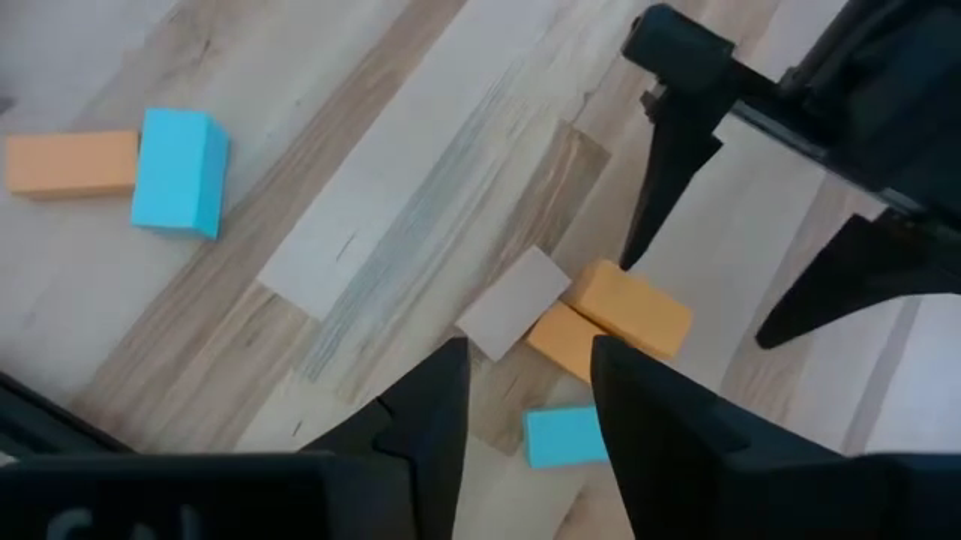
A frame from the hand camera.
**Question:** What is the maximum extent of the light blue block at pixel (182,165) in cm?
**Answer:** Roughly 6.0 centimetres.

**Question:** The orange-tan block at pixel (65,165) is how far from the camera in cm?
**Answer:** Roughly 24.5 centimetres.

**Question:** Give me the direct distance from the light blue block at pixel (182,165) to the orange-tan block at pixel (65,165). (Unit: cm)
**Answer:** Roughly 6.3 centimetres.

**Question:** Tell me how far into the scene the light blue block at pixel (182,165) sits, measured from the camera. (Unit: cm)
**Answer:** Roughly 24.1 centimetres.

